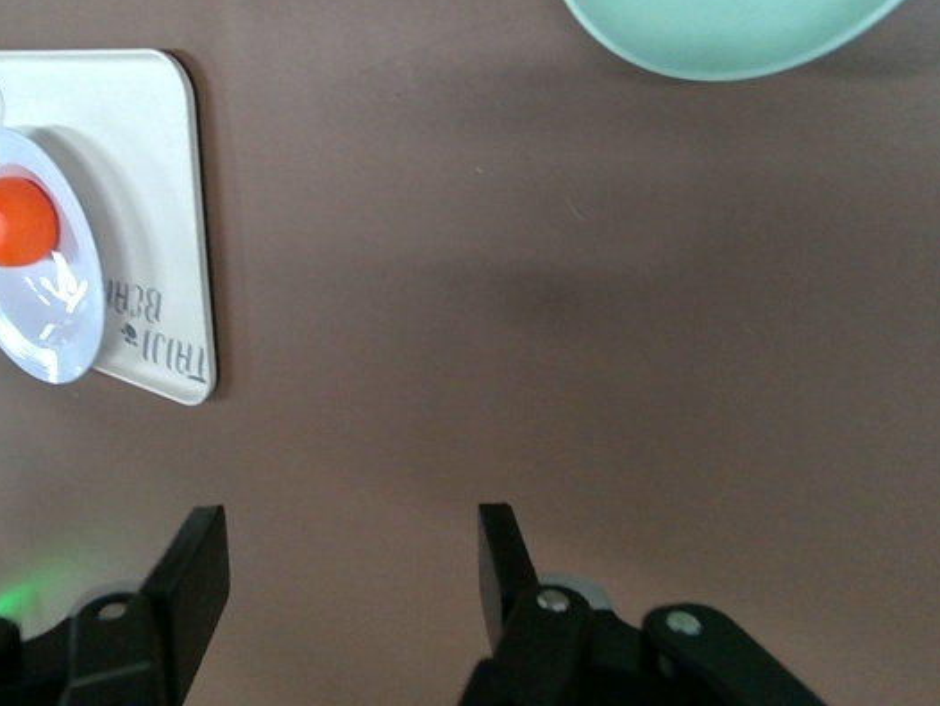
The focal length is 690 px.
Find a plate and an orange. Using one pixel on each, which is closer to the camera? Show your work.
Plate: at (41, 311), depth ≈ 65.0 cm
Orange: at (9, 218), depth ≈ 55.1 cm
Compare the depths: 55.1 < 65.0
Closer to the camera: orange
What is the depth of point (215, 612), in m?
0.15
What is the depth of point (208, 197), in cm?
49.1
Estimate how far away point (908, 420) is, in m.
0.29
